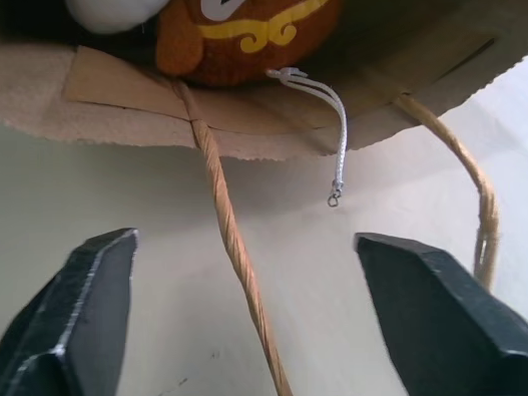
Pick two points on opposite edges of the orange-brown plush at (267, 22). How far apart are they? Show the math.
True span ≈ 7.1 cm
Opposite edges: (159, 22), (336, 22)
Span in pixels = 336 − 159 = 177 px
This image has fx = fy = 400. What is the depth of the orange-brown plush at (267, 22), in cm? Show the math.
Depth = focal length × true span / span in pixels = 400 × 7.1 / 177 = 16.0 cm
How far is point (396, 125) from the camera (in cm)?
15.3
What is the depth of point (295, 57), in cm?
16.2
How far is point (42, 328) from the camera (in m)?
0.061
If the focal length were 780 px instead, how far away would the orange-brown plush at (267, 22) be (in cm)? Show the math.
Depth = focal length × true span / span in pixels = 780 × 7.1 / 177 = 31.3 cm
